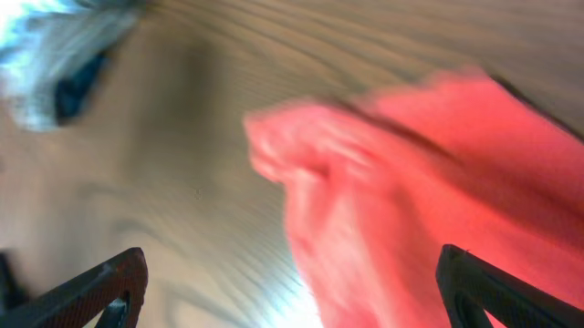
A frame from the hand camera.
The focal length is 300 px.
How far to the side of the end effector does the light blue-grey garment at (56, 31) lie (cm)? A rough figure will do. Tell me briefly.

Looks like 29 centimeters to the left.

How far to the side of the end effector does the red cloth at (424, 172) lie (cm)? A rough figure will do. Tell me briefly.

Looks like 8 centimeters to the right.

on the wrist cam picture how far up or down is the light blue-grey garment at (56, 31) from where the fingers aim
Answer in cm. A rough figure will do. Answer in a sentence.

Offset is 7 centimeters up.

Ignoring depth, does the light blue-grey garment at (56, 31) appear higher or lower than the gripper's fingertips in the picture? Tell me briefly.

In the picture, the light blue-grey garment at (56, 31) appears higher than the gripper's fingertips.

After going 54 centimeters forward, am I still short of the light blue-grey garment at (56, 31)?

no

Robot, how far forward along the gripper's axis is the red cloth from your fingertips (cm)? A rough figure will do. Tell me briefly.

Still 8 centimeters.

